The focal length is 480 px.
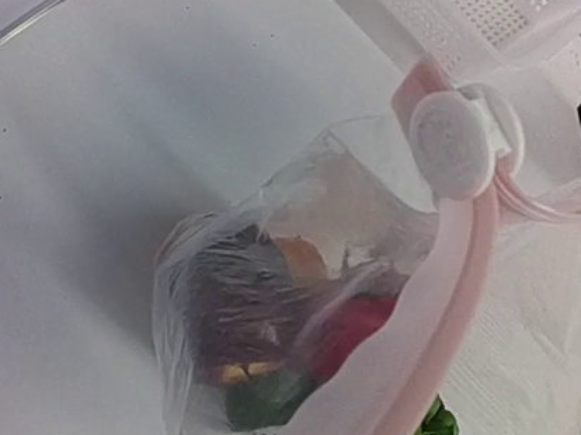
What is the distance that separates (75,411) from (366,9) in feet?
1.573

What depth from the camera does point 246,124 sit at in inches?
16.50

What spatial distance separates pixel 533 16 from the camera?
20.33 inches

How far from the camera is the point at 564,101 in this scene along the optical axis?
20.04 inches

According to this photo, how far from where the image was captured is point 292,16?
1.514 ft

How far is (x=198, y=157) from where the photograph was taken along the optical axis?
402 mm

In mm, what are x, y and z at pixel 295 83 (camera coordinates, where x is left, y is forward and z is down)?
(-5, 440, -126)

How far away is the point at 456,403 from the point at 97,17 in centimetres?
50.2

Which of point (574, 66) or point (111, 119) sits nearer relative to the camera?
point (111, 119)

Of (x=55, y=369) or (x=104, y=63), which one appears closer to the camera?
(x=55, y=369)

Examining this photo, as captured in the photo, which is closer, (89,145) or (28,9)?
(89,145)

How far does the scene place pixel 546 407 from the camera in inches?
15.92

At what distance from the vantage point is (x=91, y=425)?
32.9cm

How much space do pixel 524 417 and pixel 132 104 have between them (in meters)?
0.471

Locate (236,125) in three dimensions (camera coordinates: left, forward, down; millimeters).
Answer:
(48, 417, -82)

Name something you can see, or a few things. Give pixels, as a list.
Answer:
- white slider (456, 143)
- zipper (439, 291)

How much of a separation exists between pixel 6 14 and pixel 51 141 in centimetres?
16.4

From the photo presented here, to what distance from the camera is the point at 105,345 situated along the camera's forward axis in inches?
13.70
